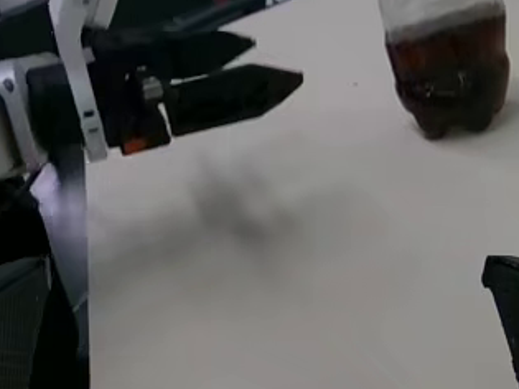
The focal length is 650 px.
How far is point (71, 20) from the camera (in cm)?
32.4
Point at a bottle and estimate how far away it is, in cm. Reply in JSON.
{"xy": [444, 10], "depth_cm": 37.5}
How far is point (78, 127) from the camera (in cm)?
34.8
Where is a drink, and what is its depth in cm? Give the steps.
Pixel: (450, 63)
Edges: (396, 88), (508, 61)
Size in the image = √((508 - 396)² + (88 - 61)²) = 115 px
Real size ≈ 6.8 cm
Distance from the camera = focal length × real size / size in the image = 650 × 6.8 / 115 = 38.4 cm
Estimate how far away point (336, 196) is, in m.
0.405
